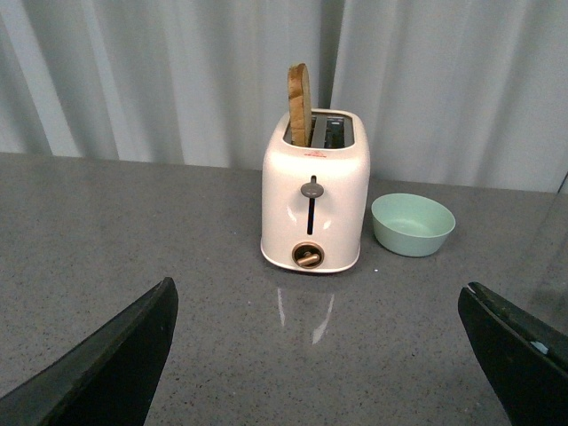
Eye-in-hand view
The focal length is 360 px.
### How far should I advance the hand so its fingertips are level with the toaster? Report lengths in meters. Reply in plain English.
Along the gripper's pointing direction, the toaster lies ahead of the fingertips by 0.259 metres.

### Check whether the end effector's approach axis comes within 0.05 metres of the toaster. Answer yes or no.
no

